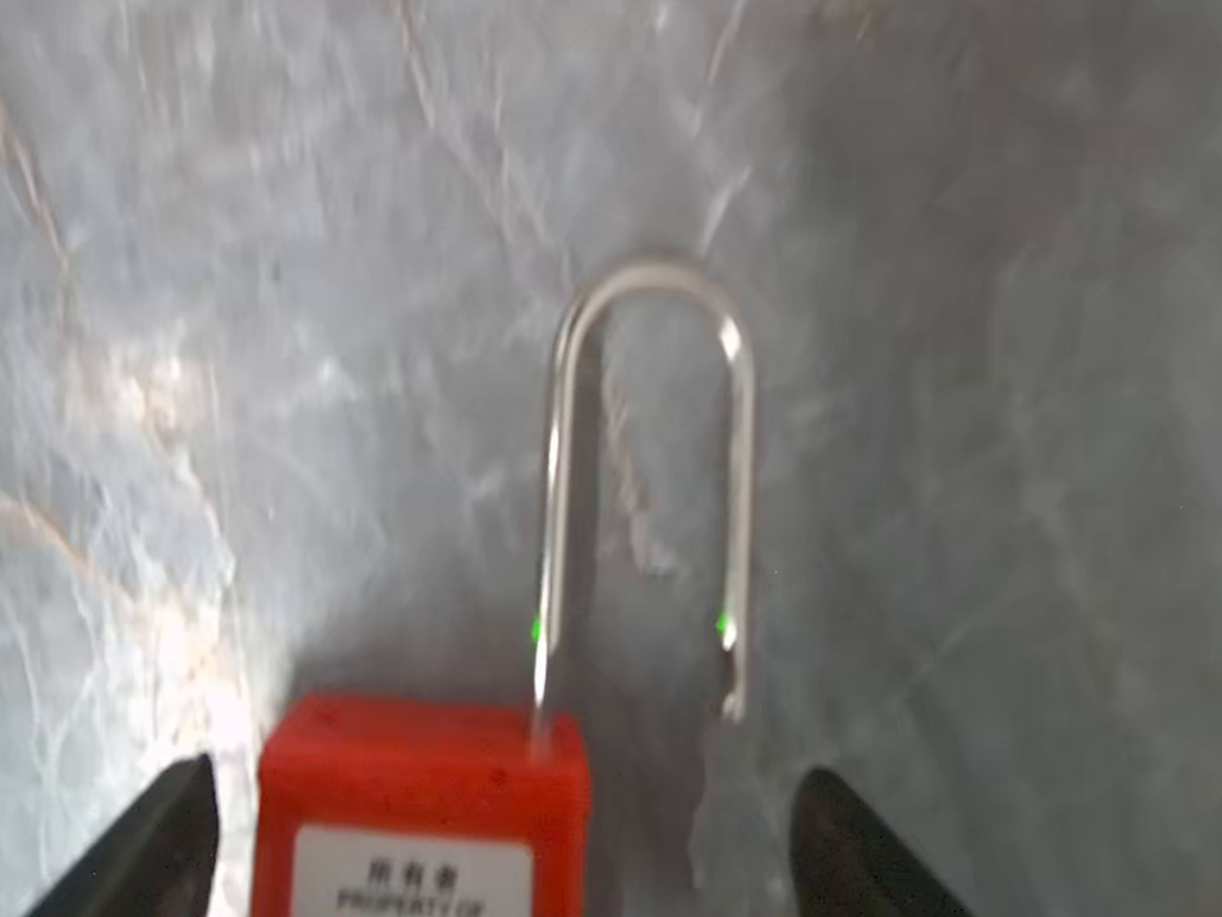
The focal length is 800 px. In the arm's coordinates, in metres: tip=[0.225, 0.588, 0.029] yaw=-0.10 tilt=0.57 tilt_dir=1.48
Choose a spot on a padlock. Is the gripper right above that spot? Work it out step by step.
Padlock: at (417, 879)
Going straight down, the gripper lands at: (493, 803)
Gap right in the image ~ -0.008 m
Gap up in the image ~ -0.007 m
Image right, in the arm's axes = (cos(yaw), sin(yaw)) = (cos(-0.10), sin(-0.10)) = (0.995, -0.100)
Image up, in the arm's axes = (-sin(yaw), cos(yaw)) = (0.100, 0.995)
Move = gap right * image right + gap up * image up = -0.008 * (0.995, -0.100) + (-0.007) * (0.100, 0.995) = (-0.009, -0.006) m
Target = tip + move = (0.225, 0.588) + (-0.009, -0.006) = (0.216, 0.582) m
Length of the move = sqrt((-0.009)**2 + (-0.006)**2) = 0.011 m
Lined up (within 0.02 m)? 0.011 < 0.02, so yes
